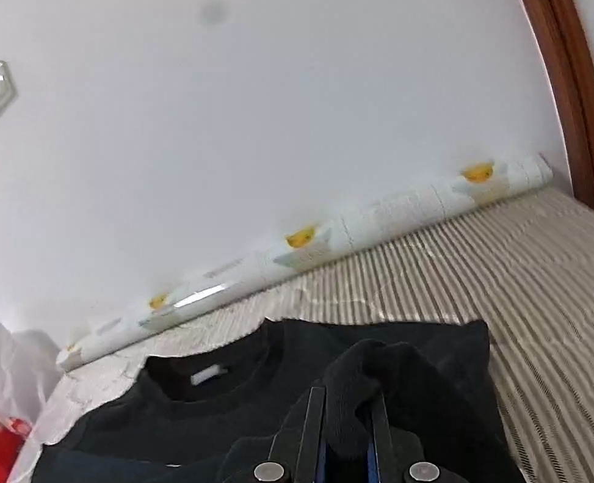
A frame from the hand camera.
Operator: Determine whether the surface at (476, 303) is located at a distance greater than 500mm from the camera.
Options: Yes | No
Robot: No
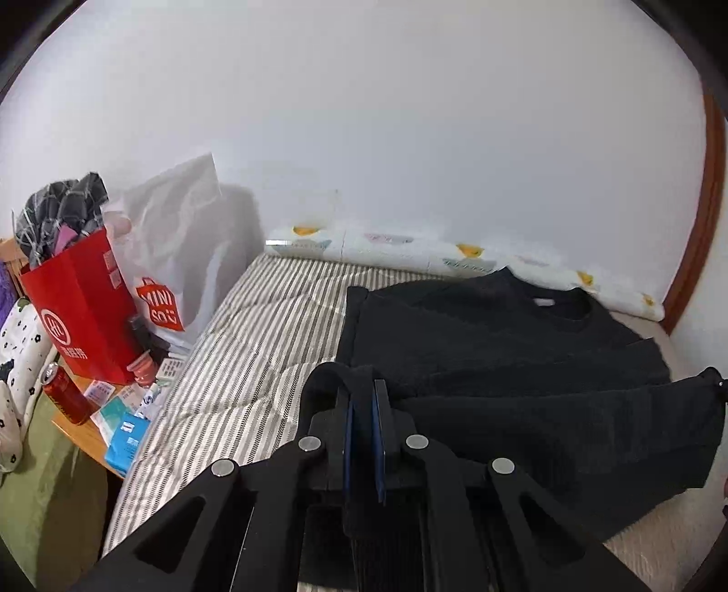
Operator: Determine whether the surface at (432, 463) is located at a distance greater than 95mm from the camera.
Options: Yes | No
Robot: No
